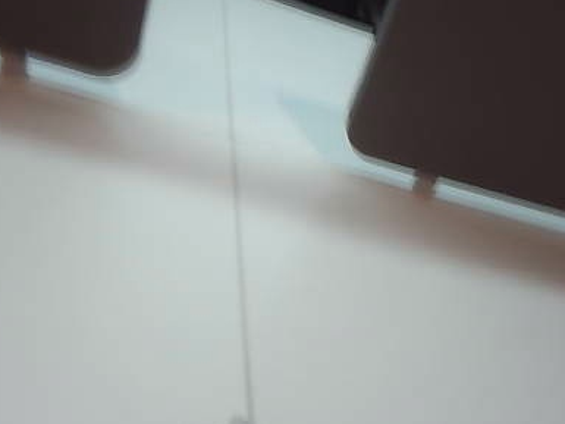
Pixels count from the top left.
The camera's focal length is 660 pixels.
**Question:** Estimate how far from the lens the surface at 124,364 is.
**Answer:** 33.5 centimeters.

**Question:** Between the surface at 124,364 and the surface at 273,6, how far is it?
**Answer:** 101.5 centimeters.

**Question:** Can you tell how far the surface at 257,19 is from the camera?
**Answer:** 110.0 centimeters.

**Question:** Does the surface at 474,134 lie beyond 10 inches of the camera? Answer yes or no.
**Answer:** Yes.

